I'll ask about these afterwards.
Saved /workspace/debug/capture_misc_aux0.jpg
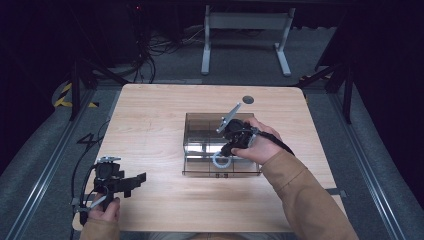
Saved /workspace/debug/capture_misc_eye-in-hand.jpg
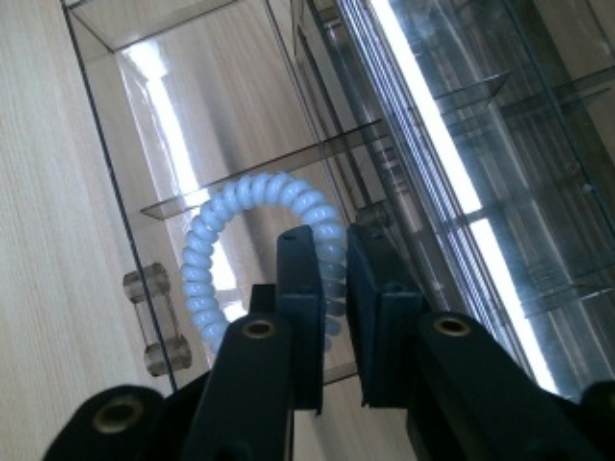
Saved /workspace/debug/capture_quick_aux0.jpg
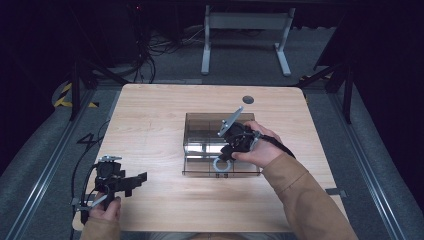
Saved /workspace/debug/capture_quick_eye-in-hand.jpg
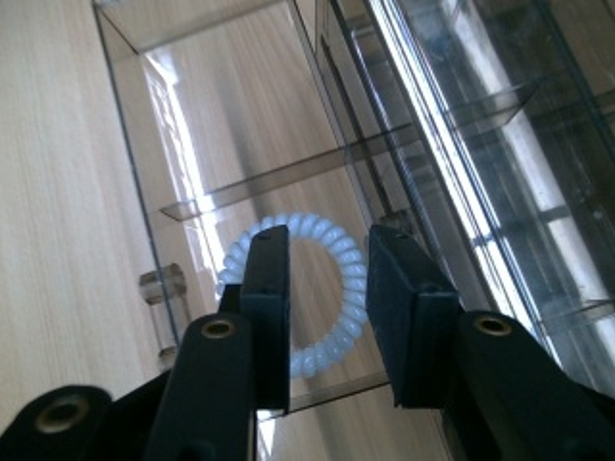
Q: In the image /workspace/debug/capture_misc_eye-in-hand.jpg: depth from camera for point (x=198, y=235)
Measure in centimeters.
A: 10.6 centimeters
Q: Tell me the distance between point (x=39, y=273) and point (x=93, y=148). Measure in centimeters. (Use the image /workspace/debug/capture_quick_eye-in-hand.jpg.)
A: 7.4 centimeters
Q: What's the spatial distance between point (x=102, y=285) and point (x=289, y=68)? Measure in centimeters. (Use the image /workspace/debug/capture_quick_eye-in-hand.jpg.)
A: 15.7 centimeters
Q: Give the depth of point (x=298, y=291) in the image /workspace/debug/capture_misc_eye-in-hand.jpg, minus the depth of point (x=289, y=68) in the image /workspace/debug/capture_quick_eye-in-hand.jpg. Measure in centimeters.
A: -15.9 centimeters
